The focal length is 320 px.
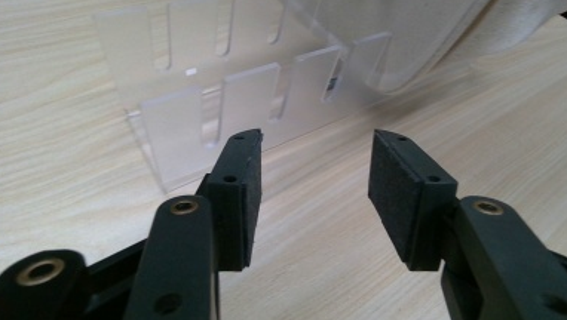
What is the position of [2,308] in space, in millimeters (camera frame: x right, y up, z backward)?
(-43, -23, -51)

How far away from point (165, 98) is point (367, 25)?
0.135 meters

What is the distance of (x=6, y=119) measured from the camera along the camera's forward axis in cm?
19.5

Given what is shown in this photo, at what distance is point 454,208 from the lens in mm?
77

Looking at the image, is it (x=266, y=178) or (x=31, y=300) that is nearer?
(x=31, y=300)

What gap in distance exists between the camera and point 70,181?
177 mm

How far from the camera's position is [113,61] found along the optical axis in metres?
0.174

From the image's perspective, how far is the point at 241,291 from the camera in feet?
0.510

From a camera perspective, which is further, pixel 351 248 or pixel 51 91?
pixel 51 91

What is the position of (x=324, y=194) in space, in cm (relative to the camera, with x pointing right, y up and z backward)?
(2.5, -2.1, -19.5)

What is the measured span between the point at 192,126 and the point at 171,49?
6.8 centimetres

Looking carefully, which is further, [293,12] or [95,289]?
[293,12]

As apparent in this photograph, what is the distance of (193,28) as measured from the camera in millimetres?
185

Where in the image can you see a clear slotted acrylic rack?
[224, 105]

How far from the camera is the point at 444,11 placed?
0.139 m

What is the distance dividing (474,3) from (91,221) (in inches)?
7.74

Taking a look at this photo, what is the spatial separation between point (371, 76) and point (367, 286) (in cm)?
12.6

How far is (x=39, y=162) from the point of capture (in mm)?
181
